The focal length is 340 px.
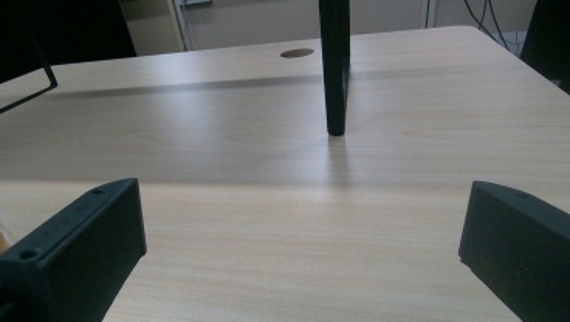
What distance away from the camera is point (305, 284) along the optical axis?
121mm

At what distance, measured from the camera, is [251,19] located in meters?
1.30

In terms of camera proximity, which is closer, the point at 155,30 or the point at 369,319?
the point at 369,319

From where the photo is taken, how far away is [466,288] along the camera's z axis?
0.371 feet

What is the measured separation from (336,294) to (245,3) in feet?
4.39

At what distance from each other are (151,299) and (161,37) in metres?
1.45

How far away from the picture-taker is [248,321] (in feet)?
0.36

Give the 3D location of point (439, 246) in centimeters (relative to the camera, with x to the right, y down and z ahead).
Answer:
(5.8, 3.3, 13.0)

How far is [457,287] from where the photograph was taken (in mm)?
114

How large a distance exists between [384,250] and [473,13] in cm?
154.1

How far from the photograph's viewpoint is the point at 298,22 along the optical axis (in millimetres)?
1291

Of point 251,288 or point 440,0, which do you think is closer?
point 251,288

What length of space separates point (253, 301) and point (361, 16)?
4.732ft

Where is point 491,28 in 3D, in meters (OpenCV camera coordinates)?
(0.819, -0.526, 1.383)

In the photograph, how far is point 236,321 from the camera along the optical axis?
110 mm

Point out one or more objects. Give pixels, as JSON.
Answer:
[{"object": "black shelf leg", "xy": [335, 58]}]

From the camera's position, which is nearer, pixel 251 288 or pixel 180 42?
pixel 251 288

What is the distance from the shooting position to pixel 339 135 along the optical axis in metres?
0.22
